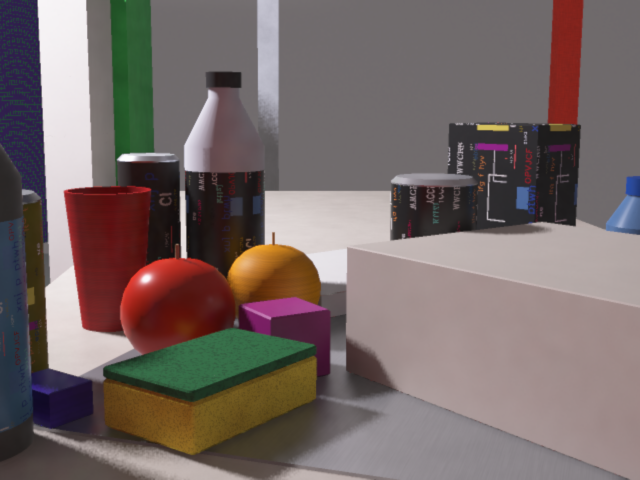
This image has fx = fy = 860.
distance camera to the block at column 60, row 398 (meters): 0.474
range to the bottle at column 224, row 178 (meters): 0.705
estimated 3D distance, the sponge at column 208, row 388 to the block at column 60, row 398 (meters): 0.094
measured depth of the cup at column 106, row 248 (meters): 0.662
the cup at column 106, row 248–the bottle at column 224, row 178 distance (meters): 0.111
